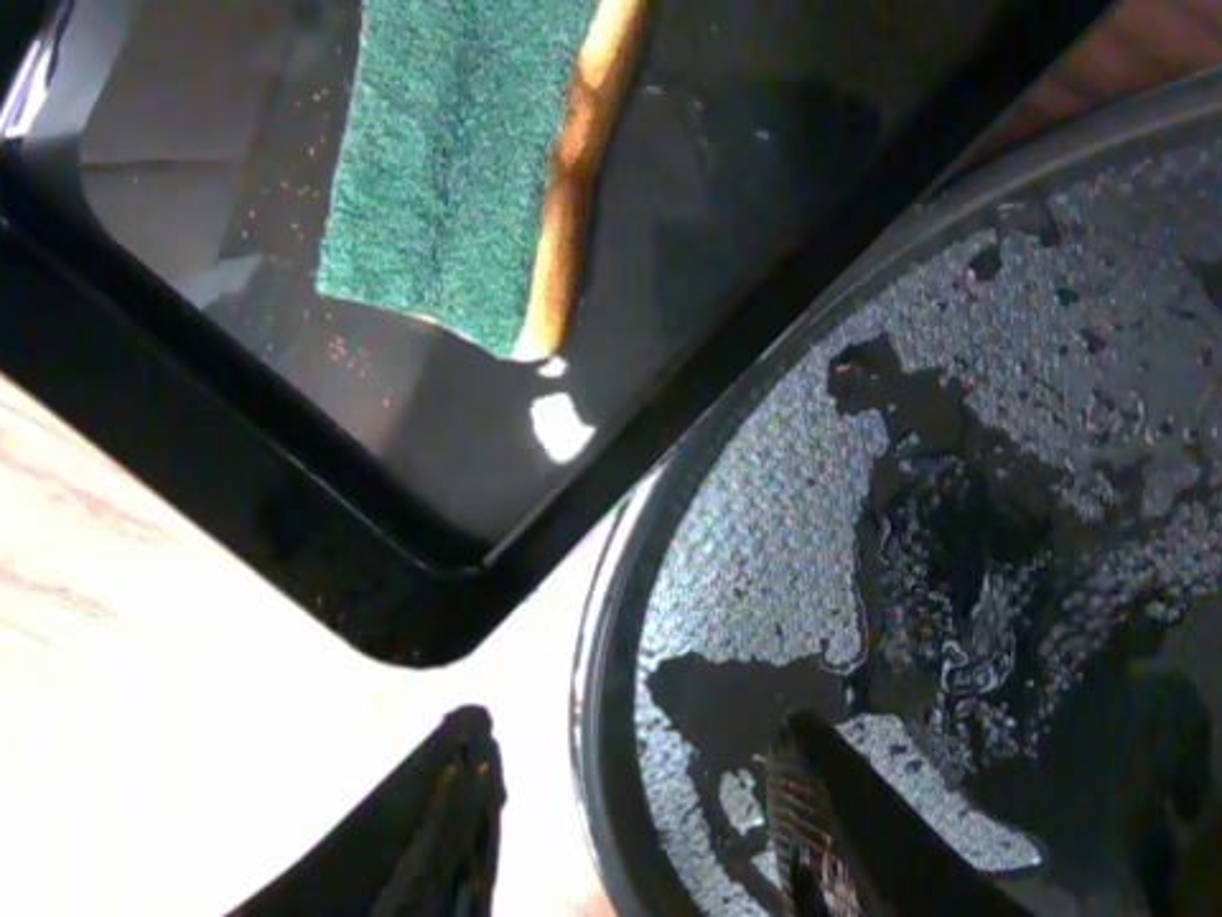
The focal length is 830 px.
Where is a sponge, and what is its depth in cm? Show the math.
Pixel: (449, 177)
Edge pixels: (343, 136), (591, 182)
Size in pixels = sqrt((591 - 343)^2 + (182 - 136)^2) = 252 px
Physical size: about 5.3 cm
Depth = focal length * physical size / size in pixels = 830 * 5.3 / 252 = 17.5 cm
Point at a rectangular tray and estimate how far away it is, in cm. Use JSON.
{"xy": [194, 383], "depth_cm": 23.0}
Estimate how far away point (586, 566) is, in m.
0.24
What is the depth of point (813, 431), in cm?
21.0
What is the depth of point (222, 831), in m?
0.31
